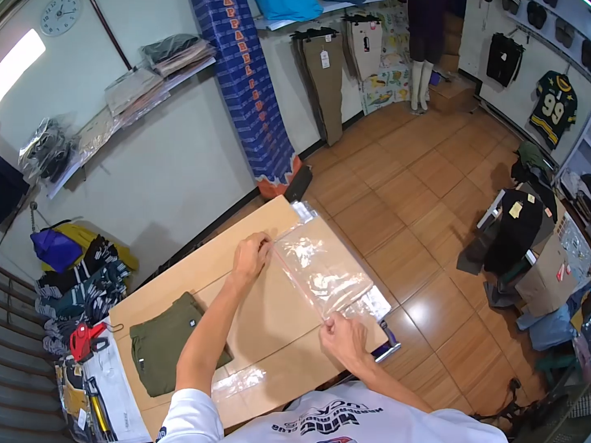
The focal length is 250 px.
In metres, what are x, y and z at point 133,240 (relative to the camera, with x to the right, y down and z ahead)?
(-1.236, 0.145, 1.619)

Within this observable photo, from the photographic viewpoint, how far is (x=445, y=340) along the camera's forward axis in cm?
121.7

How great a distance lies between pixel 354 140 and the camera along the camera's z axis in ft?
6.67

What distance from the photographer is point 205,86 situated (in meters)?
1.33

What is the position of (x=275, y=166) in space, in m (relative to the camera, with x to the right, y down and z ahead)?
(-0.134, -0.370, 1.667)

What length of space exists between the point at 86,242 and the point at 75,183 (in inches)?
15.38

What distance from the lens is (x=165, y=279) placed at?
25.99 inches

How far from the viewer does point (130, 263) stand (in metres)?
1.46

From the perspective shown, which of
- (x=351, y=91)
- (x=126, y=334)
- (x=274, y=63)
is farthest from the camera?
(x=351, y=91)

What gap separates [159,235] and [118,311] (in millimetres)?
1190

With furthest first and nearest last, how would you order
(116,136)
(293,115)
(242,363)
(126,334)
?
(293,115), (116,136), (126,334), (242,363)

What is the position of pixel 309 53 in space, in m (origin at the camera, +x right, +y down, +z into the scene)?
(0.102, -1.054, 1.310)

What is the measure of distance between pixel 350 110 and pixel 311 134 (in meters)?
0.47

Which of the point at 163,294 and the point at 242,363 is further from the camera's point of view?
the point at 163,294

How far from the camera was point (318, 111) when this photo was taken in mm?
1790

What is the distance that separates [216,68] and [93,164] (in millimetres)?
939

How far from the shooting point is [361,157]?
1.95 m

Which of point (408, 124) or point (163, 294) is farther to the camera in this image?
point (408, 124)

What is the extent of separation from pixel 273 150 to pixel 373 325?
1.35 meters

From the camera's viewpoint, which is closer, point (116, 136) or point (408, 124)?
point (116, 136)

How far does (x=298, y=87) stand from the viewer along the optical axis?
5.622 feet

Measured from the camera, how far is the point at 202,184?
1.72m

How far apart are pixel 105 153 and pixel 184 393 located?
1.47m
